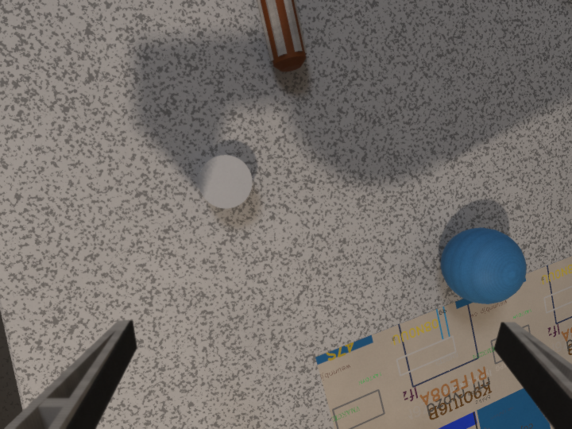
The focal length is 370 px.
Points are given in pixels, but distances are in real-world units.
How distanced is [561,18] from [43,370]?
0.33m

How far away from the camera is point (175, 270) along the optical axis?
0.18 m

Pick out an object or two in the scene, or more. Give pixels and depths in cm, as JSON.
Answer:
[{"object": "ball", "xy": [483, 265], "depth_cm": 17.8}, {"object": "cap", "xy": [225, 181], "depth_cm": 16.6}]

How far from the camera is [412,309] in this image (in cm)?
21.2

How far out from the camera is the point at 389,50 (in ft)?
0.64

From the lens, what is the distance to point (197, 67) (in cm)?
17.1

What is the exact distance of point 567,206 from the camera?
0.23 meters

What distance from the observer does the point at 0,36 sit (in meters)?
0.15

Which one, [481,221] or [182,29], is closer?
[182,29]

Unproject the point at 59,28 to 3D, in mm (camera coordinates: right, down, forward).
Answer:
(-95, -78, 157)

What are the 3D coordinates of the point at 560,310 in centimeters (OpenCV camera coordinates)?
(17.6, 6.1, 23.9)

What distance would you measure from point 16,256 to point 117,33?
0.11 m

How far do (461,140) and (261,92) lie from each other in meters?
0.12

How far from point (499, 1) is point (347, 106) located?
0.357 ft

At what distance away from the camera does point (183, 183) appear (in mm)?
175

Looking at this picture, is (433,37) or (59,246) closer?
(59,246)

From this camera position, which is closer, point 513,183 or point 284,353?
point 284,353

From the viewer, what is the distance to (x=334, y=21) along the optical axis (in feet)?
0.61
